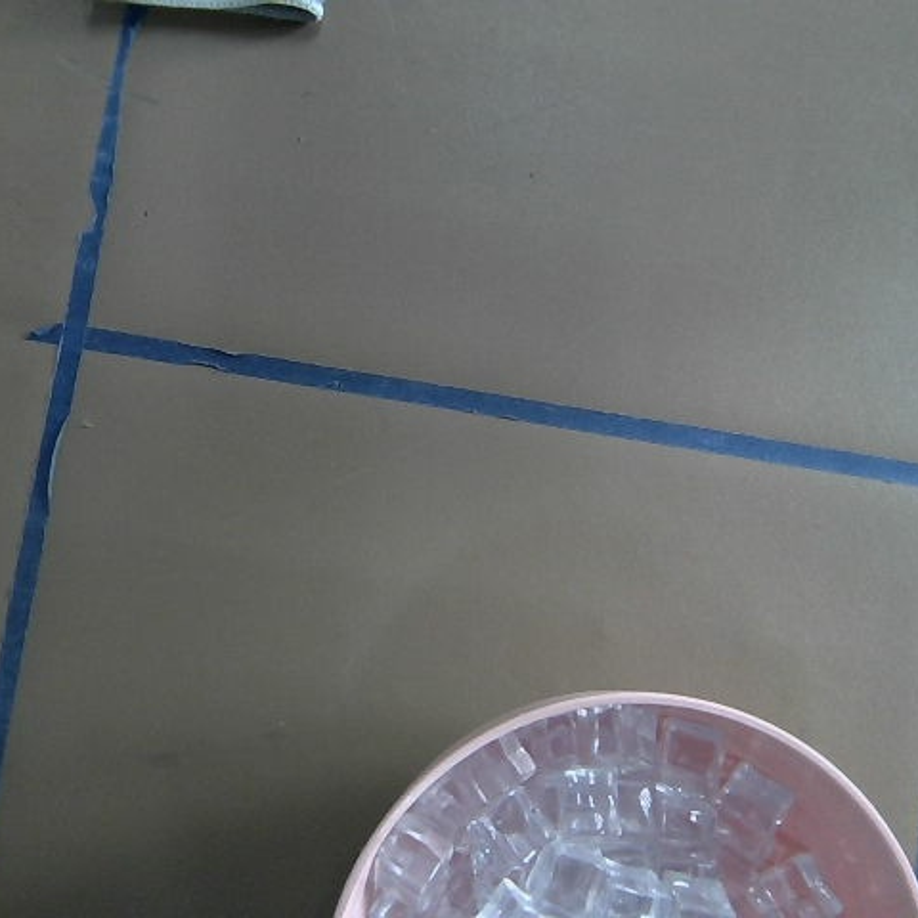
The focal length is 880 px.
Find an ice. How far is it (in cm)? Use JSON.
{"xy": [754, 804], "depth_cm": 33.2}
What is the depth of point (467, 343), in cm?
38.9
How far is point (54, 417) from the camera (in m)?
0.38
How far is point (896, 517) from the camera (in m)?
0.39
